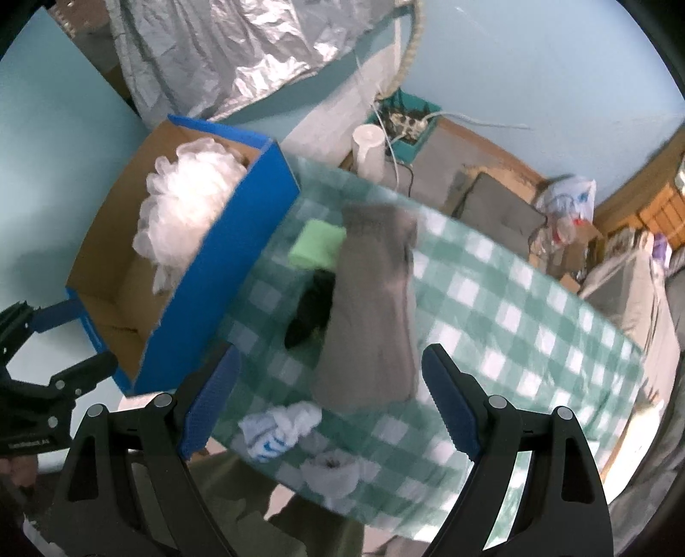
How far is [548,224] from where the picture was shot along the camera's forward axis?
2.721 feet

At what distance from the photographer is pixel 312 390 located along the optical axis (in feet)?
0.793

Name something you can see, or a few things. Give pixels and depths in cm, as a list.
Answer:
- grey sock (373, 309): 23.0 cm

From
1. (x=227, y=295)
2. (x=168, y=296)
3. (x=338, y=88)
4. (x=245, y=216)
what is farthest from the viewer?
(x=338, y=88)

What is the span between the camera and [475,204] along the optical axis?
76.6 cm

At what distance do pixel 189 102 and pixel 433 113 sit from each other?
3.727ft

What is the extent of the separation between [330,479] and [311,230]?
263 millimetres

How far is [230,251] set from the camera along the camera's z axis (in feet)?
0.848

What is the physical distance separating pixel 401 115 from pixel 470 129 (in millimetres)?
352

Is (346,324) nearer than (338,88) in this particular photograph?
Yes

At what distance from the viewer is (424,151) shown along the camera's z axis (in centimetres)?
110.4

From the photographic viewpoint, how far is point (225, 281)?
27.7cm

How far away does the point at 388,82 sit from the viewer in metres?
0.938

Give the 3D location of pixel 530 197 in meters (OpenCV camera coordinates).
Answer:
(0.980, -0.395, 0.984)

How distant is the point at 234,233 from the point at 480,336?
0.291m

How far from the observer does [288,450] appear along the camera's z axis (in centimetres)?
25.9

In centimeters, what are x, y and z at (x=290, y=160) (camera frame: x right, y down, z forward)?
(-5.9, -16.6, 34.6)

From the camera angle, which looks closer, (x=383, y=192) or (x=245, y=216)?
(x=245, y=216)
